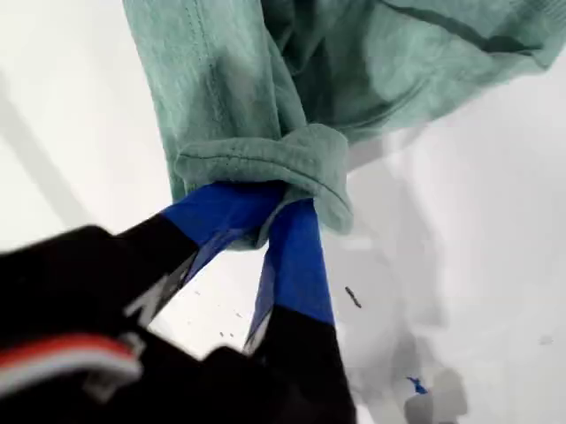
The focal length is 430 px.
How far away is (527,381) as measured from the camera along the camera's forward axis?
0.259 m

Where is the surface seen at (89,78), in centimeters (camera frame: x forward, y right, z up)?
(25.7, -11.2, 7.9)

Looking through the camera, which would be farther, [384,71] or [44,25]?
[44,25]

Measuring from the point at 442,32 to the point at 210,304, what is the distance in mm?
242

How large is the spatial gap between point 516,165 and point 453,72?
0.170ft

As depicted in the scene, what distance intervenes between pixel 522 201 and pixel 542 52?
0.067 m

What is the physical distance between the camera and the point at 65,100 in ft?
0.893

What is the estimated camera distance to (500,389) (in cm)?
27.0

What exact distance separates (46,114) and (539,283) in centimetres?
30.5

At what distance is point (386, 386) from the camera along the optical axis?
306mm

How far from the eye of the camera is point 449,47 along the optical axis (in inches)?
6.41

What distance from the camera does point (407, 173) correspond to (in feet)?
0.683

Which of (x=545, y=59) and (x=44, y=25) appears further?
(x=44, y=25)

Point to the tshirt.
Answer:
[354, 71]

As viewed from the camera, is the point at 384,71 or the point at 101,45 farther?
the point at 101,45

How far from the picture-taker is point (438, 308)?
249 millimetres

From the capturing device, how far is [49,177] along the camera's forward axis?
31.8cm

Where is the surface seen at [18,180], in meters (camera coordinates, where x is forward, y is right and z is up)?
(0.336, -0.201, 0.024)
